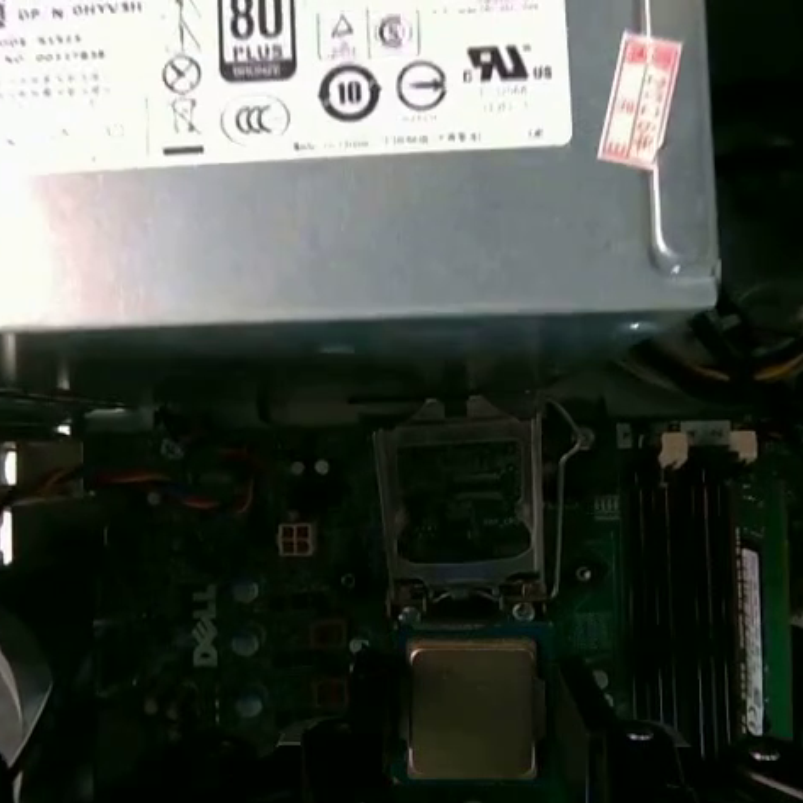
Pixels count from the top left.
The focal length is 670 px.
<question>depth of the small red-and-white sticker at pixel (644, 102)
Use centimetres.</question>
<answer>approximately 7.5 cm</answer>
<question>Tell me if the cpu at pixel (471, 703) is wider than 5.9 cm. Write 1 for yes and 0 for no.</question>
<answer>0</answer>
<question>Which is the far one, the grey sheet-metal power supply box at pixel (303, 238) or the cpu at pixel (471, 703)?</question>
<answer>the cpu</answer>
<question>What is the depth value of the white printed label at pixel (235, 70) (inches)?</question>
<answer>approximately 3.0 in</answer>
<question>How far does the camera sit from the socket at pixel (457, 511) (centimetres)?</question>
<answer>approximately 21.5 cm</answer>
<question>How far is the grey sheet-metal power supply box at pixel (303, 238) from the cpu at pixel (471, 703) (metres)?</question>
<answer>approximately 0.115 m</answer>
